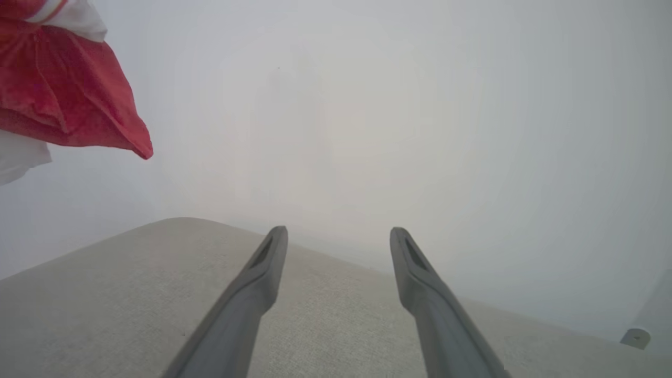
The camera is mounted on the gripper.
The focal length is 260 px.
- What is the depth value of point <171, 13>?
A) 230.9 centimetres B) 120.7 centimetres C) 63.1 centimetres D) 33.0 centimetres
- C) 63.1 centimetres
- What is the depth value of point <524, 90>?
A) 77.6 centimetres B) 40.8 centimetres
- B) 40.8 centimetres
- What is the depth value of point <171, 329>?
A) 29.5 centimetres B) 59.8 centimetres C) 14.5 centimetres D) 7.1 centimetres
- A) 29.5 centimetres
